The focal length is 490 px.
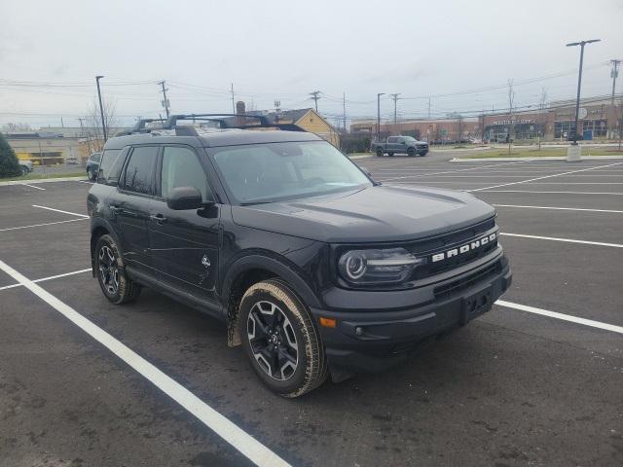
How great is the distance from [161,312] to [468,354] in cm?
316

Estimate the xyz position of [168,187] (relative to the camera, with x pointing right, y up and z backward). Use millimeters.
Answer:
(-1276, 414, -4363)

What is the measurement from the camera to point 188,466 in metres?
2.72

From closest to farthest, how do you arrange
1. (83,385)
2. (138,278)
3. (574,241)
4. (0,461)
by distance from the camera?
(0,461) → (83,385) → (138,278) → (574,241)

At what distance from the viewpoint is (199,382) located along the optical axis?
3666 mm

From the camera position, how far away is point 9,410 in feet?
11.1

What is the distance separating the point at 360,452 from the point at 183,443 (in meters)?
1.07

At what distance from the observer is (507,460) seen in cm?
264

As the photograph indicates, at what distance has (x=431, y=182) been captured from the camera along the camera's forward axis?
62.4 feet

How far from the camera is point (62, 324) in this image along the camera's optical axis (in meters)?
4.98

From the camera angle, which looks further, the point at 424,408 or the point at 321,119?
the point at 321,119

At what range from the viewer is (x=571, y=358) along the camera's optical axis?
3.73 meters

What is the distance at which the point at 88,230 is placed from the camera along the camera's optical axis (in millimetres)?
10773

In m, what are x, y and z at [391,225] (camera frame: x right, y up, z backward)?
(0.49, 0.05, -3.00)

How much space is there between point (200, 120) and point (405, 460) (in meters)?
4.42

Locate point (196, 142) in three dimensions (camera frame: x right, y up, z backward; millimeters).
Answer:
(-968, 764, -4090)

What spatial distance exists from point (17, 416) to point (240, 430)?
1.57m

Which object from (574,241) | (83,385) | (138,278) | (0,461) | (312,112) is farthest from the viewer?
(312,112)

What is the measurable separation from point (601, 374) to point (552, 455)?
1129 millimetres

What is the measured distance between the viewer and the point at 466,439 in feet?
9.30

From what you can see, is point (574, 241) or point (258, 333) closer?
point (258, 333)

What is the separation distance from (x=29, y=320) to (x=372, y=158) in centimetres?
4266

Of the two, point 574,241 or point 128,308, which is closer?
point 128,308
